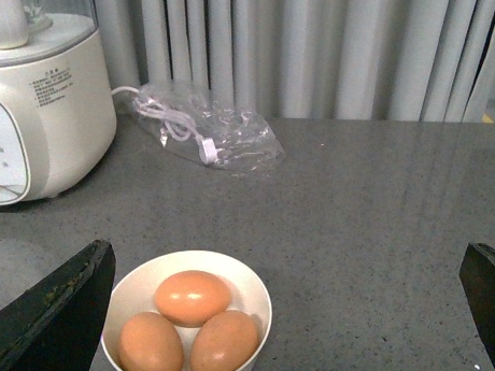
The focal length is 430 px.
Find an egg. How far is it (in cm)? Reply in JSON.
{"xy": [192, 297], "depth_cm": 31.5}
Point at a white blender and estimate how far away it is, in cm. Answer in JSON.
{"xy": [10, 117], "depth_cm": 39.2}
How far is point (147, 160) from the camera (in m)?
0.562
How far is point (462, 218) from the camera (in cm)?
46.0
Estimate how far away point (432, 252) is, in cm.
41.5
